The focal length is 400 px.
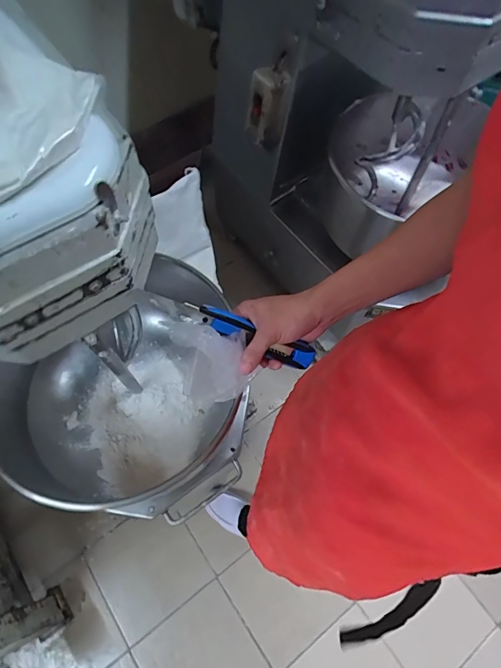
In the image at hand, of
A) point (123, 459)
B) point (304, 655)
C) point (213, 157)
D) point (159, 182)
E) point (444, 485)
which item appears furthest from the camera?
point (159, 182)

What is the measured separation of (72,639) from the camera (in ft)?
3.670

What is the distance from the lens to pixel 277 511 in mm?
540

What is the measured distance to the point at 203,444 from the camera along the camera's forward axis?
2.847ft

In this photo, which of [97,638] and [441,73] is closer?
[441,73]

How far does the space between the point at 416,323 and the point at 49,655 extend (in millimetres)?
1368

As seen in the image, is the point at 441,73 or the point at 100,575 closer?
the point at 441,73

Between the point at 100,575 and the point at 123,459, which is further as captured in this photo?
the point at 100,575

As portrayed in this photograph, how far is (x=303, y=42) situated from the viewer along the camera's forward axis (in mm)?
814

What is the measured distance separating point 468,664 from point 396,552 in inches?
45.65

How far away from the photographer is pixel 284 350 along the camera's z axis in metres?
0.483

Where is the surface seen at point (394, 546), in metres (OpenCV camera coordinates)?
(0.136, 0.202, 0.375)

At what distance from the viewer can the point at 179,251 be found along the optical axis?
3.283ft

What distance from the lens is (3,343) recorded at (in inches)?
17.14

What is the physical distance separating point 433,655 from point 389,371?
1.228m

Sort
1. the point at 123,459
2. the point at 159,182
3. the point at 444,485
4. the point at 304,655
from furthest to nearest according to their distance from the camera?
the point at 159,182 → the point at 304,655 → the point at 123,459 → the point at 444,485

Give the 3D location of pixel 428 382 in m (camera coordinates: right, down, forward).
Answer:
(0.145, 0.039, 0.322)

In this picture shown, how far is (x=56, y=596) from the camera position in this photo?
3.745 feet

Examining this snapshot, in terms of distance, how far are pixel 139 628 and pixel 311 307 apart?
1168 millimetres

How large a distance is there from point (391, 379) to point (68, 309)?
360 mm

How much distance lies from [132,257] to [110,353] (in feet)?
0.747

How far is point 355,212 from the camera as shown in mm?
1006

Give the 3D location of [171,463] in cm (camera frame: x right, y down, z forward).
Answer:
(-16.8, 27.5, 83.8)
